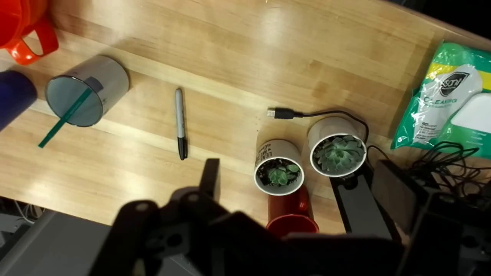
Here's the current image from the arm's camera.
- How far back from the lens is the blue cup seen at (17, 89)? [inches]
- about 17 inches
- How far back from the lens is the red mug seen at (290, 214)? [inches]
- about 18 inches
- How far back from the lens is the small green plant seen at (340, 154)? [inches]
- about 16 inches
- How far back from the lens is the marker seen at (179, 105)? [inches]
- about 18 inches
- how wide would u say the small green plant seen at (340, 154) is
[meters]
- about 0.07 meters
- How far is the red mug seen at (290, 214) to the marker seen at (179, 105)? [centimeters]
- about 25 centimeters
